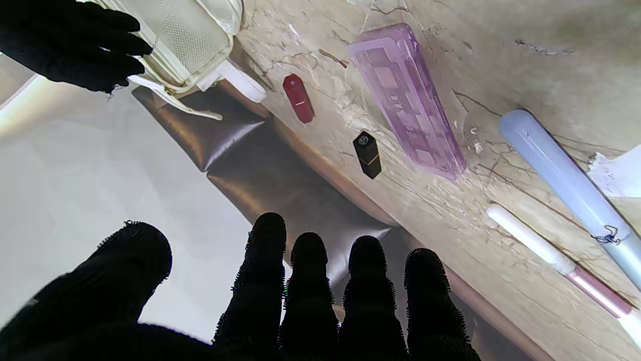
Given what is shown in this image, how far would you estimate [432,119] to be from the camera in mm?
175

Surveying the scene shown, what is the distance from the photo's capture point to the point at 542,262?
230 mm

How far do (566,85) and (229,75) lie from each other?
39.6 cm

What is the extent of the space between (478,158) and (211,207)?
546 millimetres

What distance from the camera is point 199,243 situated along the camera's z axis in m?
0.581

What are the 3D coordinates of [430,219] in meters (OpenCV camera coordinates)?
(0.162, 0.040, 0.376)

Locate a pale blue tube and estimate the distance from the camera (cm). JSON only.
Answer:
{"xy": [566, 180], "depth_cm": 13.1}

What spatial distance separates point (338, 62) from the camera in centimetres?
23.2

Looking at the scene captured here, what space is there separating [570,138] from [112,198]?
79.0 cm

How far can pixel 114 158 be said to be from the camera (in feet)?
2.251

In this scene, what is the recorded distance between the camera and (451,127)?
0.603 feet

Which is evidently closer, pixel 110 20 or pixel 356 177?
pixel 110 20

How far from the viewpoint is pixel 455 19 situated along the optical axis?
0.123m

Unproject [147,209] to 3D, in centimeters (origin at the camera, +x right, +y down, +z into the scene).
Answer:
(-37.7, 4.5, 62.3)

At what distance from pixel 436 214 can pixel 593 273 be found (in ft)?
0.544

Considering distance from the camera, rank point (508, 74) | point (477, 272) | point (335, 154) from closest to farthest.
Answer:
1. point (508, 74)
2. point (477, 272)
3. point (335, 154)

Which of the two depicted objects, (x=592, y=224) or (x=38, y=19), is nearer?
(x=592, y=224)

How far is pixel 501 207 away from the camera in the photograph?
209 millimetres
